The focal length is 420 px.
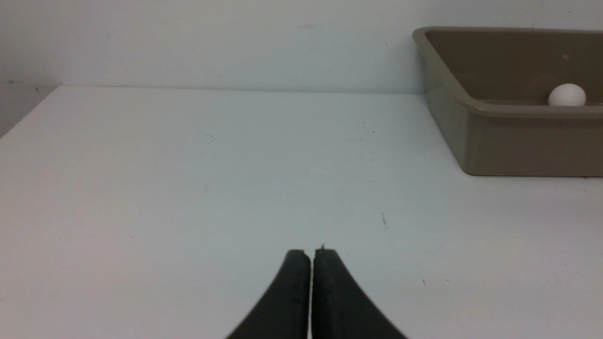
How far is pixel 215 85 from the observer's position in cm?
57.6

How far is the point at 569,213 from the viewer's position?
1.273 ft

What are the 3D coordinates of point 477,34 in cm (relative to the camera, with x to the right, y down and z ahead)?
(21.0, -16.9, 51.6)

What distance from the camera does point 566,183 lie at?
0.425m

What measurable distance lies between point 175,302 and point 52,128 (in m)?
0.289

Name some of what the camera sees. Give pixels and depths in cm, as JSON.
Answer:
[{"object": "bin", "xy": [518, 146], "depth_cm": 38.6}]

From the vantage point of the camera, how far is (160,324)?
10.77 inches

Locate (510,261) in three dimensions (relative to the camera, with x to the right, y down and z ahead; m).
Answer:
(0.162, 0.068, 0.336)

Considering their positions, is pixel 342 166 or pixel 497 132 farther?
pixel 342 166

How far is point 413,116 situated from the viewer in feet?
1.737

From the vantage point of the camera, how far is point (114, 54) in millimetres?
550

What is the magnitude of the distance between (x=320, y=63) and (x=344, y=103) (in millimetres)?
63

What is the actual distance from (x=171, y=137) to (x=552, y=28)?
0.488 m

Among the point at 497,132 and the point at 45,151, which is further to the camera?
the point at 45,151

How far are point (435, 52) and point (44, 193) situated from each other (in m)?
0.401

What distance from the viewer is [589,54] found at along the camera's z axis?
532 mm

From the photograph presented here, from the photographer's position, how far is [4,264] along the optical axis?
1.005 feet
